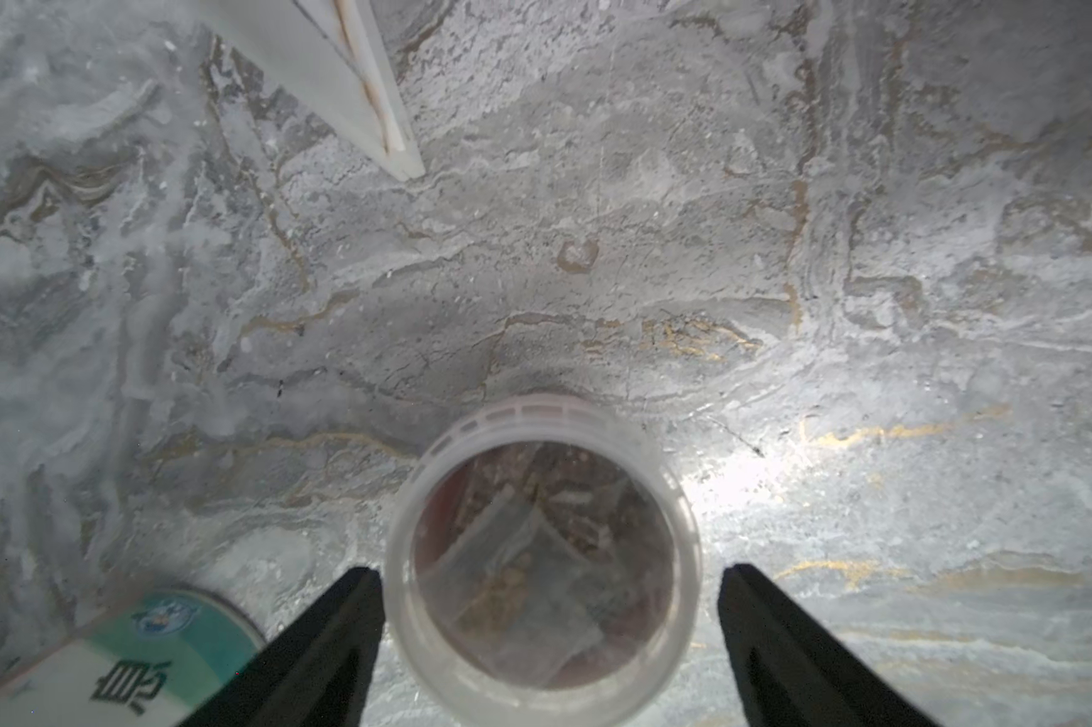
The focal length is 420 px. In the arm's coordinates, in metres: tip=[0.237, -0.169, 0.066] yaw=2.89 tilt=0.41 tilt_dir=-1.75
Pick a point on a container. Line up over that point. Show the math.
Container: at (127, 678)
Where the gripper would land: (557, 490)
Offset right in the image ≈ -0.128 m
Offset up in the image ≈ -0.042 m
Image right, in the arm's axes = (cos(yaw), sin(yaw)) = (cos(2.89), sin(2.89)) = (-0.969, 0.249)
Image up, in the arm's axes = (-sin(yaw), cos(yaw)) = (-0.249, -0.969)
Move = offset right · image right + offset up · image up = -0.128 · (-0.969, 0.249) + (-0.042) · (-0.249, -0.969) = (0.134, 0.009) m
Goal = tip + move = (0.237, -0.169) + (0.134, 0.009) = (0.371, -0.160) m
Length of the move = √(0.134² + 0.009²) = 0.134 m
Lined up before the move (within 0.02 m)? 0.134 ≥ 0.02, so no
